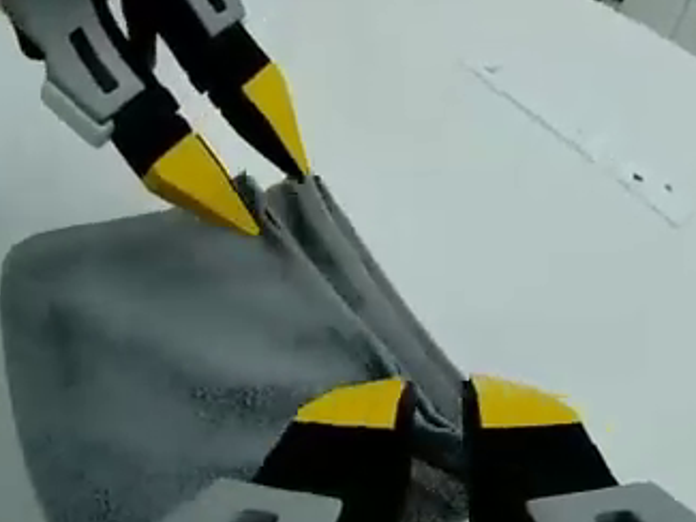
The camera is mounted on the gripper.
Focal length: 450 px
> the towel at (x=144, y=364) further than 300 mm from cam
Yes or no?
No.
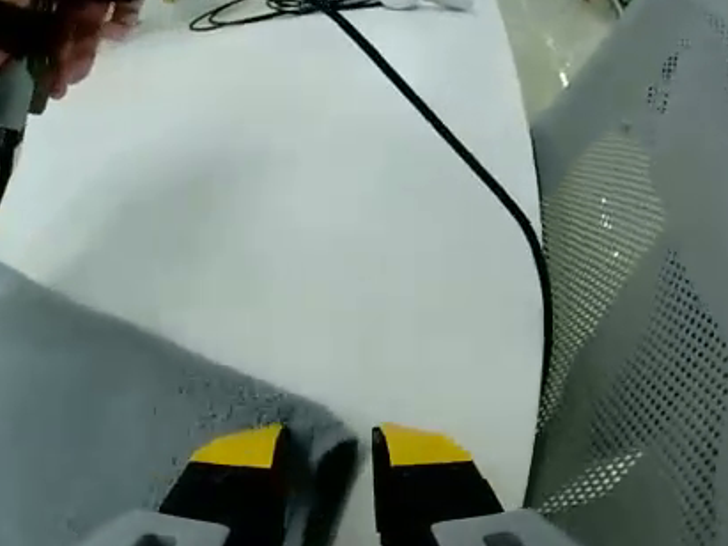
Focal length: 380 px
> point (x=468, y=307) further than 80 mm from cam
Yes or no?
Yes.
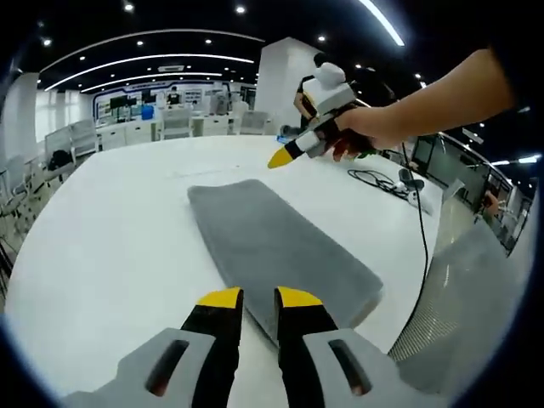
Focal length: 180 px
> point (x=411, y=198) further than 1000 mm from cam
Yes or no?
No.
